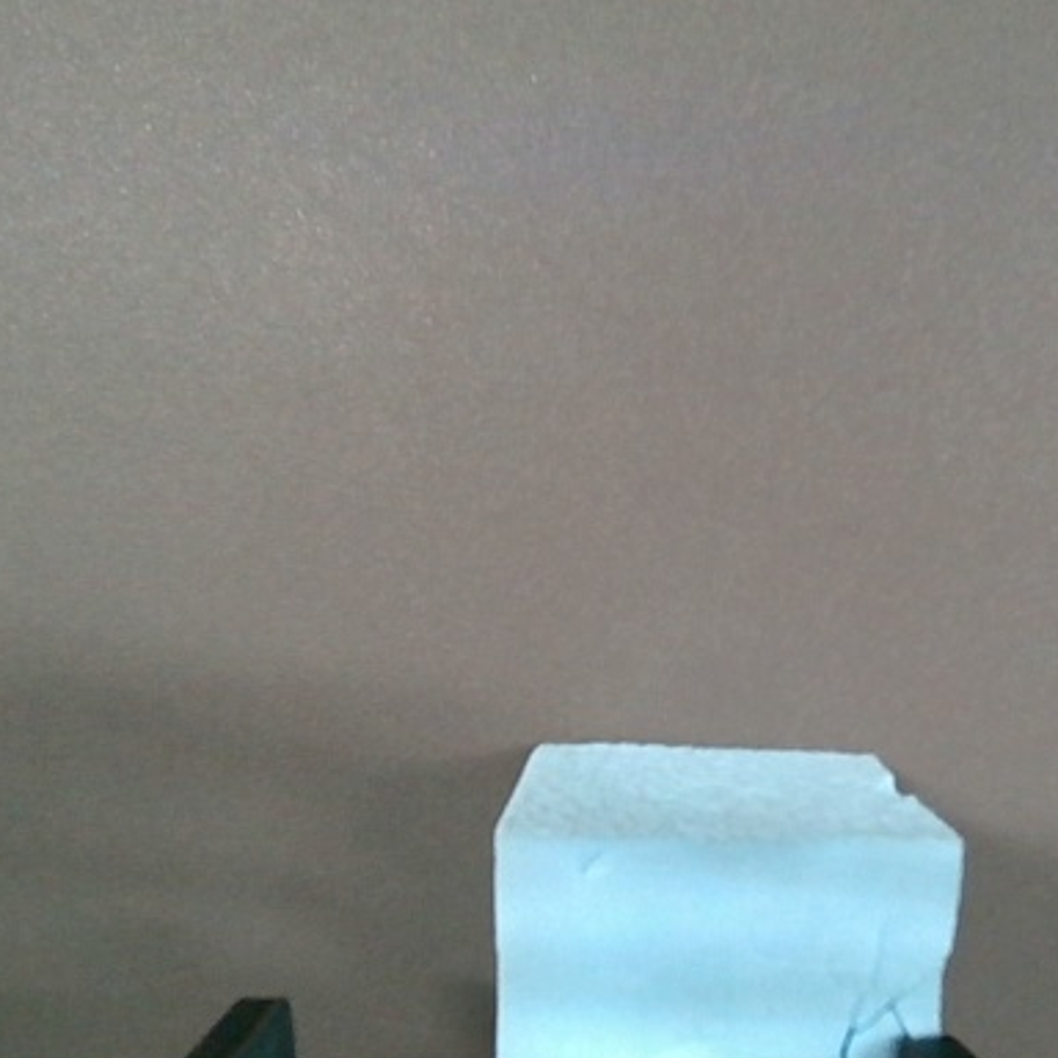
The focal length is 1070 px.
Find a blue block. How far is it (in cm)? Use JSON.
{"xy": [723, 924], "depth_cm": 13.5}
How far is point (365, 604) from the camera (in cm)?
18.6
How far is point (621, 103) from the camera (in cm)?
17.5
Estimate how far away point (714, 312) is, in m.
0.178
